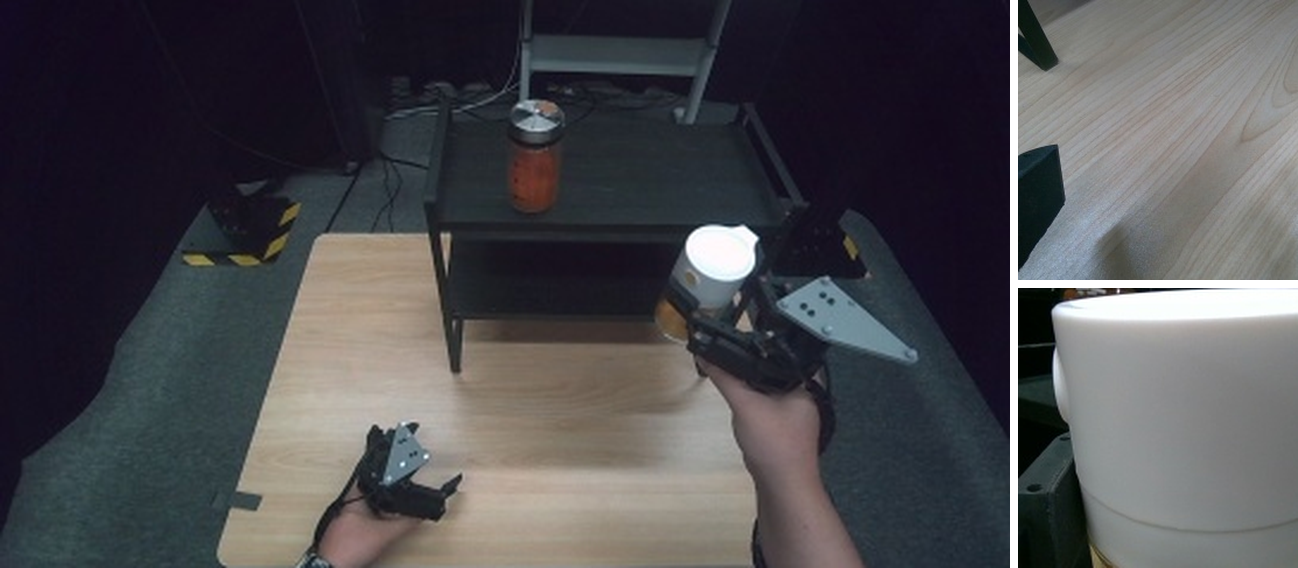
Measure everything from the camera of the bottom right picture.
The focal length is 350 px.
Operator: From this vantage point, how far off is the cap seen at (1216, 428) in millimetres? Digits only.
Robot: 54
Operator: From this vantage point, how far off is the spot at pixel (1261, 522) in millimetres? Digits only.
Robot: 61
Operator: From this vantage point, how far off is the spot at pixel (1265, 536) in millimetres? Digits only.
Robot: 63
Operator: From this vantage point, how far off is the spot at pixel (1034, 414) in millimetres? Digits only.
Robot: 244
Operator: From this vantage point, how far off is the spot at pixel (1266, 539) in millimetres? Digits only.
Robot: 63
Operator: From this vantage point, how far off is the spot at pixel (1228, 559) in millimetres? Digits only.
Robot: 64
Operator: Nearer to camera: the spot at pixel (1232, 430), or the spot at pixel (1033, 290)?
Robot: spot at pixel (1232, 430)
